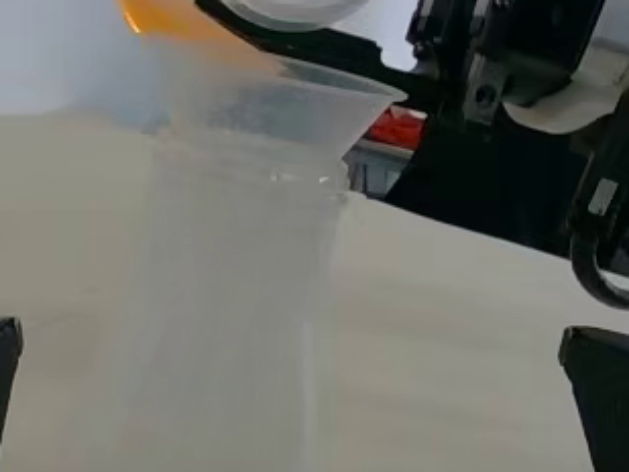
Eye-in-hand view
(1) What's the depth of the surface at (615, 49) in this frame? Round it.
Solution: Roughly 7 inches.
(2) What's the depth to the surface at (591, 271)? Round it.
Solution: Depth: 9 inches.
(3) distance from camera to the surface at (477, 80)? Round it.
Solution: I'd say 8 inches.
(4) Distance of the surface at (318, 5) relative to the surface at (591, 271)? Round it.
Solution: Around 4 inches.
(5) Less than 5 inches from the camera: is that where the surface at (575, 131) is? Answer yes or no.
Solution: No.
